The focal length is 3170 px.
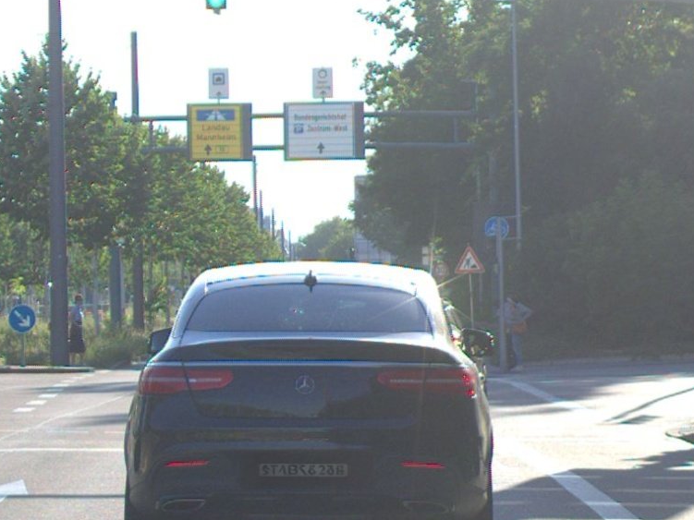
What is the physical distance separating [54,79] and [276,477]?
200ft

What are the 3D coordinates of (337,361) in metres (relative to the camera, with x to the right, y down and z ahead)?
(-0.05, 0.52, 16.33)

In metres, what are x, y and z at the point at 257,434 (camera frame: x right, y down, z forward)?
(-0.46, 0.90, 16.31)

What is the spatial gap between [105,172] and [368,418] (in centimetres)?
5972

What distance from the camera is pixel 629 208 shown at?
249 ft

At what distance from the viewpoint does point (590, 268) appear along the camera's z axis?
75.6 meters

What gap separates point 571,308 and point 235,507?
197 ft

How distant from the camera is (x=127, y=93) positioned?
76880mm

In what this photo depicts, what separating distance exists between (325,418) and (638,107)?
63764mm

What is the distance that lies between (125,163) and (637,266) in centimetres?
1245

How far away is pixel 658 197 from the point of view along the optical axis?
75.0m

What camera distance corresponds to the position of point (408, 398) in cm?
1623

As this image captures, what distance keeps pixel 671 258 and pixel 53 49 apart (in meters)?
15.8

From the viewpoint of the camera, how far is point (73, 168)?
75.6 m

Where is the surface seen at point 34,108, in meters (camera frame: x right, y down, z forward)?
(-7.52, -3.62, 76.44)

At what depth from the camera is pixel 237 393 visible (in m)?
16.4

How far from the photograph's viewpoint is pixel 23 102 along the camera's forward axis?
76432mm

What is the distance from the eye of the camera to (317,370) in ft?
52.7
